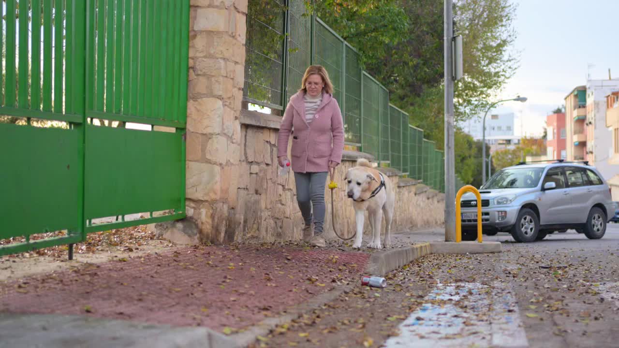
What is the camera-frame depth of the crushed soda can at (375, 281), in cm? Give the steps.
Opposite edges: (361, 280), (386, 283)
Actual size across the view ≈ 25.0 cm
Size in pixels = √((386 - 361)² + (283 - 280)²) = 25 px
Focal length ≈ 710 px
Distance = focal length · actual size / size in pixels = 710 · 25.0 / 25 = 710.0 cm
